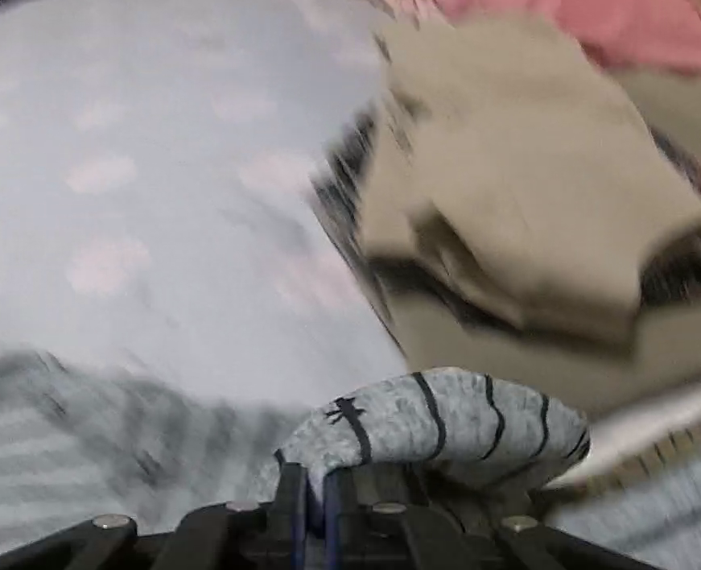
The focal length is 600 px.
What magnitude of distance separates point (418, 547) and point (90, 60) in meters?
0.975

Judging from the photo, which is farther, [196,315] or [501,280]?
[196,315]

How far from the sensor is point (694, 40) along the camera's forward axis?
2.206 feet

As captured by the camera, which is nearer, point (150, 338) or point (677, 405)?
point (677, 405)

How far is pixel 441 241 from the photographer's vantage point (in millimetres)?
356

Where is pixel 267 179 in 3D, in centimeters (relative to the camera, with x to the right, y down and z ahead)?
(-8.0, -10.3, 57.7)

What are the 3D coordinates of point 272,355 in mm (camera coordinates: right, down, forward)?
(-55, 50, 422)

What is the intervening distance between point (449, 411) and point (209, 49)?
82.3 centimetres

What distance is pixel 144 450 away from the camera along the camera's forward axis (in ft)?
1.193

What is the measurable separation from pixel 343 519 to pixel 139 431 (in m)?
0.314

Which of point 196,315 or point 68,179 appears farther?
point 68,179

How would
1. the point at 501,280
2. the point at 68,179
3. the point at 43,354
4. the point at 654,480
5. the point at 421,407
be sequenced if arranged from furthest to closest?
1. the point at 68,179
2. the point at 43,354
3. the point at 501,280
4. the point at 654,480
5. the point at 421,407

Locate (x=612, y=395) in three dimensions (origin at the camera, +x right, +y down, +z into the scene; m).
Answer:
(0.174, 0.070, 0.367)

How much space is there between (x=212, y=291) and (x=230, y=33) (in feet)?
1.909

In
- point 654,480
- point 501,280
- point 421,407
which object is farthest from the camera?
point 501,280

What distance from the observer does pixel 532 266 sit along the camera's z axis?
33.5 centimetres

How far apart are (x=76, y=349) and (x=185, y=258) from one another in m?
0.122

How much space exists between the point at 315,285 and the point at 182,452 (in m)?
0.170

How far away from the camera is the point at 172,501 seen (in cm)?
33.8

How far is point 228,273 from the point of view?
0.483 m

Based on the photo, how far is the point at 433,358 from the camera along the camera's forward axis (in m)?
0.366

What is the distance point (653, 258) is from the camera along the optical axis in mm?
357

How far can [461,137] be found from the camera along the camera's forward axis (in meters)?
0.377
